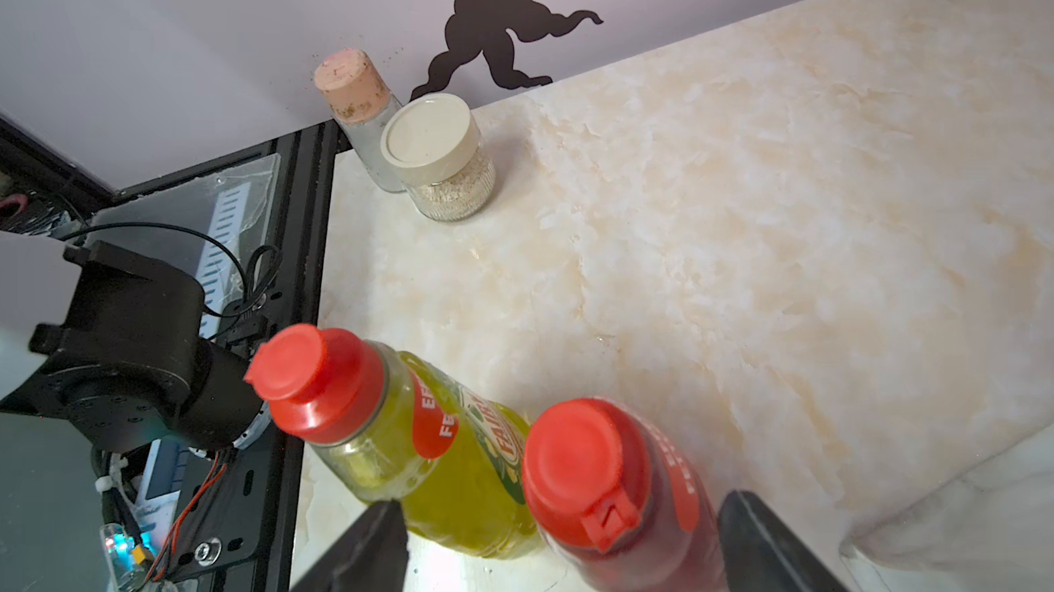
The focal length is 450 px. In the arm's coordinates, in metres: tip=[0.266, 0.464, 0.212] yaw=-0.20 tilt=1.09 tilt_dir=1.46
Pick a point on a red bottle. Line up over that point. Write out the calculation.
Red bottle: pixel (632, 507)
Where the gripper would land: (566, 524)
Error right in the image ≈ 0.014 m
Error up in the image ≈ 0.002 m
Image right, in the arm's axes = (cos(yaw), sin(yaw)) = (cos(-0.20), sin(-0.20)) = (0.980, -0.199)
Image up, in the arm's axes = (-sin(yaw), cos(yaw)) = (0.199, 0.980)
Move = error right × image right + error up × image up = 0.014 × (0.980, -0.199) + 0.002 × (0.199, 0.980) = (0.014, -0.001) m
Target = tip + move = (0.266, 0.464) + (0.014, -0.001) = (0.280, 0.463) m
Distance to move = √(0.014² + (-0.001)²) = 0.014 m
Lined up to begin with (within 0.02 m)? 0.014 < 0.02, so yes
